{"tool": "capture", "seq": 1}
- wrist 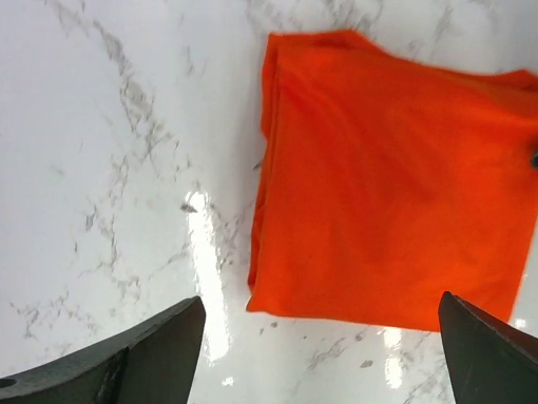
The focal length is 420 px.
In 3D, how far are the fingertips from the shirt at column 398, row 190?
6.6 in
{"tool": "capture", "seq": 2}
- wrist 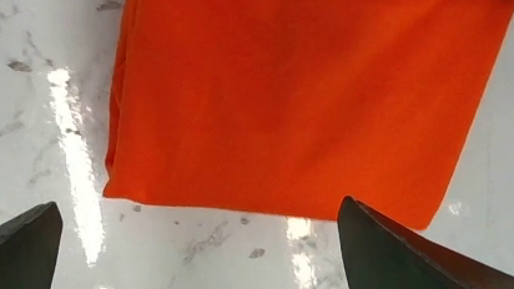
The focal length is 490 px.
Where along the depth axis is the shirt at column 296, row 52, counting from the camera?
10.9 in
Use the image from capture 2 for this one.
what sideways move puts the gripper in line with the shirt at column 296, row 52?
right: 2.2 in
